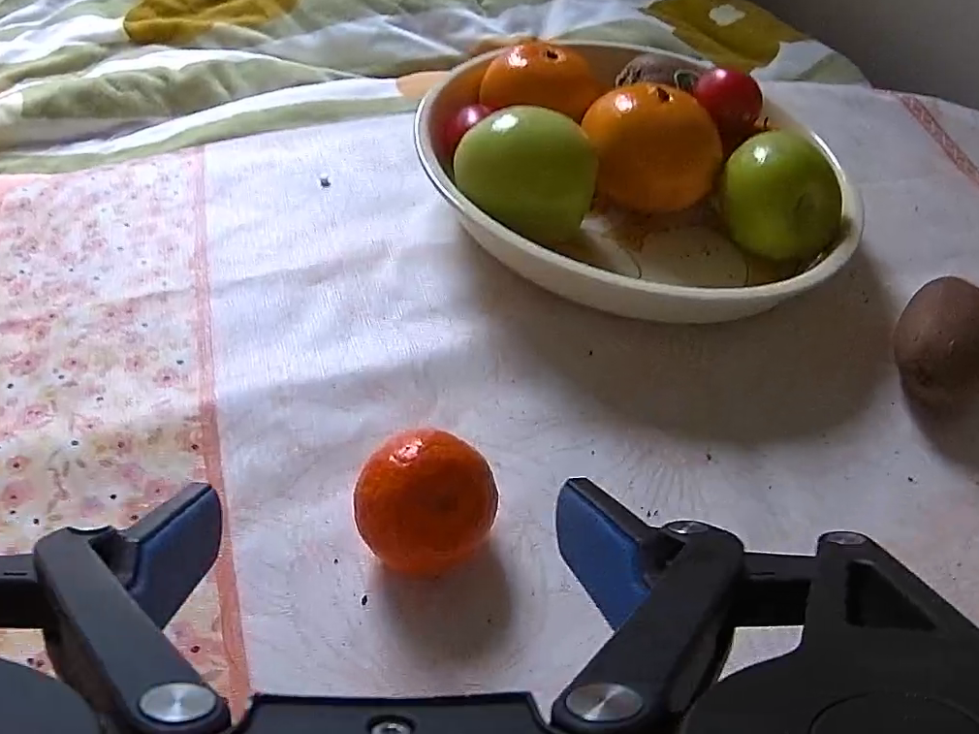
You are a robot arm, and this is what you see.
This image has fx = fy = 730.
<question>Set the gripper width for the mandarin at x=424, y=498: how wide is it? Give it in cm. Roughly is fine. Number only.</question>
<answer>4</answer>
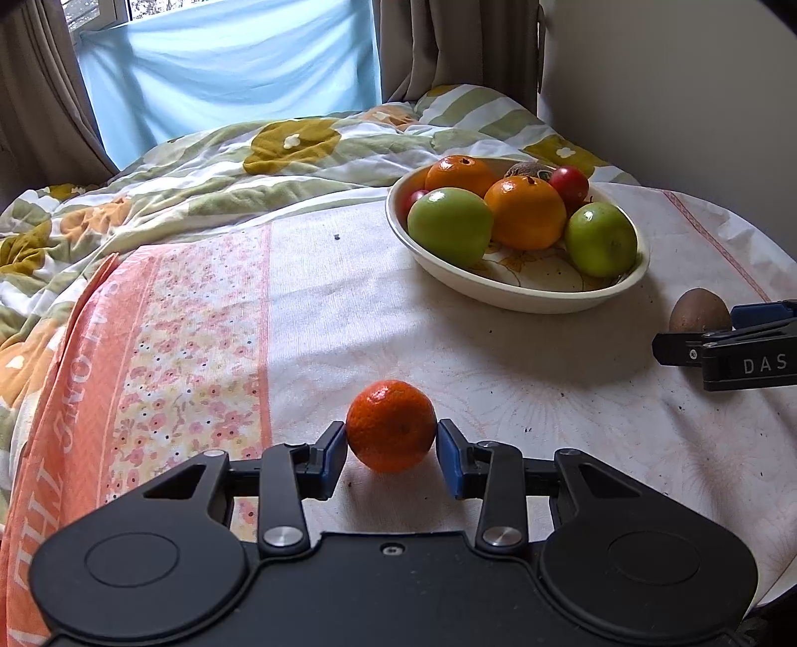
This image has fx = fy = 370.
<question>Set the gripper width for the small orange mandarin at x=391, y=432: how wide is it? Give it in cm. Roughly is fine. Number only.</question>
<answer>4</answer>
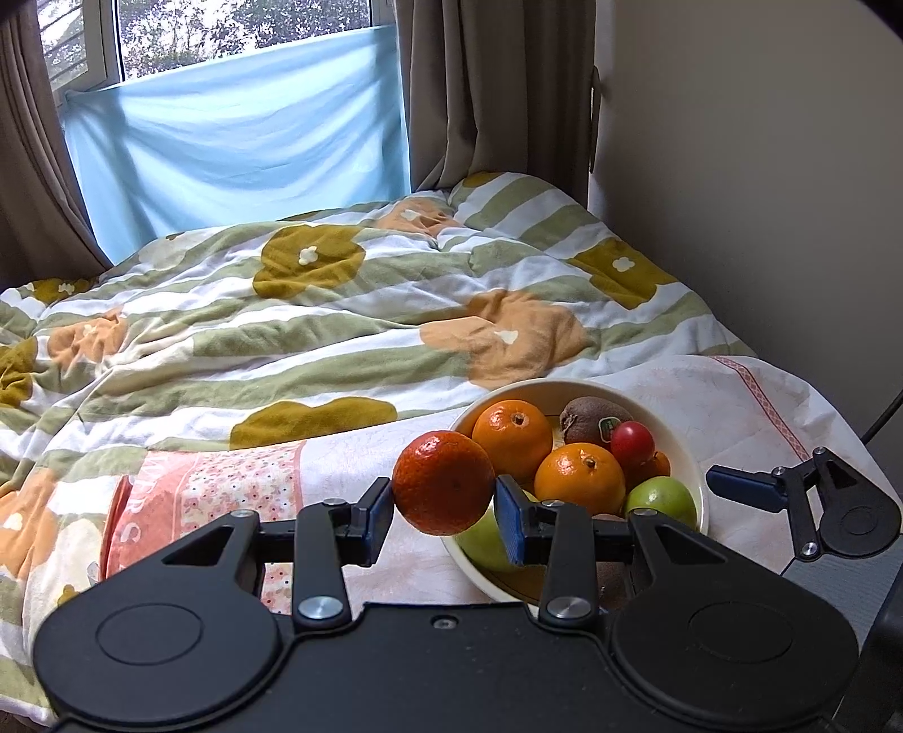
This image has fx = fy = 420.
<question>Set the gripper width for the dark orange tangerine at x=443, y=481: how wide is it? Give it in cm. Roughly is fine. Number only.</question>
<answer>4</answer>
